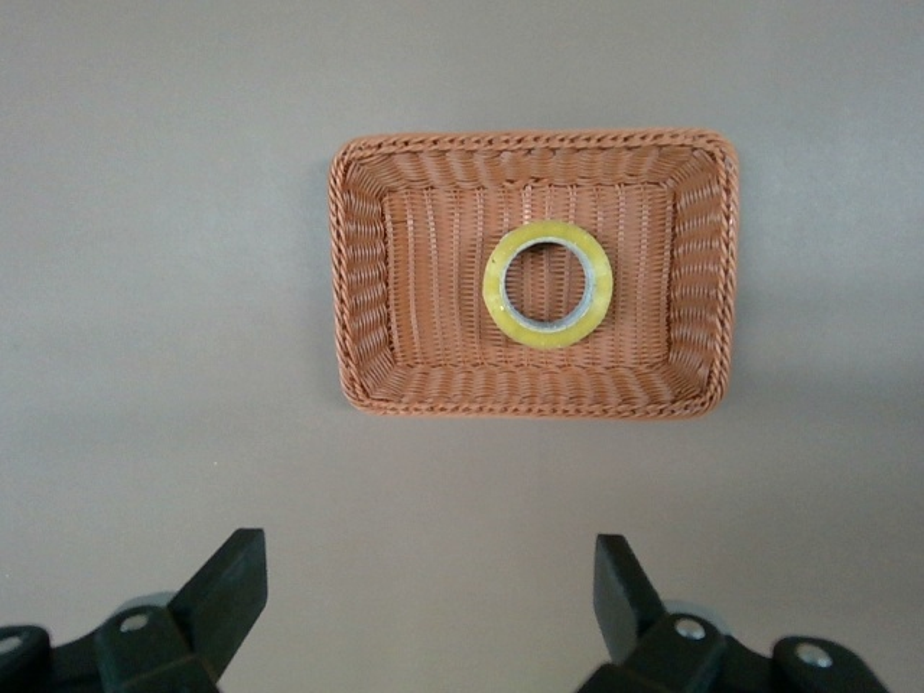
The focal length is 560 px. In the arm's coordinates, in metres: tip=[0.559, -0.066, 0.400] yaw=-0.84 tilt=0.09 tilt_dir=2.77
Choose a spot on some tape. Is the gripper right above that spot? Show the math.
Tape: pixel (534, 332)
Spot straight below the gripper: (488, 363)
Offset right in the image ≈ 0.044 m
Offset up in the image ≈ 0.036 m
Image right, in the arm's axes = (cos(yaw), sin(yaw)) = (cos(-0.84), sin(-0.84)) = (0.667, -0.745)
Image up, in the arm's axes = (-sin(yaw), cos(yaw)) = (0.745, 0.667)
Move = offset right × image right + offset up × image up = 0.044 × (0.667, -0.745) + 0.036 × (0.745, 0.667) = (0.056, -0.009) m
Goal = tip + move = (0.559, -0.066) + (0.056, -0.009) = (0.615, -0.075) m
Length of the move = √(0.056² + (-0.009)²) = 0.057 m
Lined up (within 0.02 m)? 0.057 ≥ 0.02, so no
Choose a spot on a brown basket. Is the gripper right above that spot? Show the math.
Brown basket: pixel (425, 205)
Spot straight below the gripper: (488, 363)
Offset right in the image ≈ -0.058 m
Offset up in the image ≈ 0.155 m
Image right, in the arm's axes = (cos(yaw), sin(yaw)) = (cos(-0.84), sin(-0.84)) = (0.667, -0.745)
Image up, in the arm's axes = (-sin(yaw), cos(yaw)) = (0.745, 0.667)
Move = offset right × image right + offset up × image up = -0.058 × (0.667, -0.745) + 0.155 × (0.745, 0.667) = (0.077, 0.147) m
Goal = tip + move = (0.559, -0.066) + (0.077, 0.147) = (0.636, 0.081) m
Length of the move = √(0.077² + 0.147²) = 0.166 m
Lined up (within 0.02 m)? 0.166 ≥ 0.02, so no
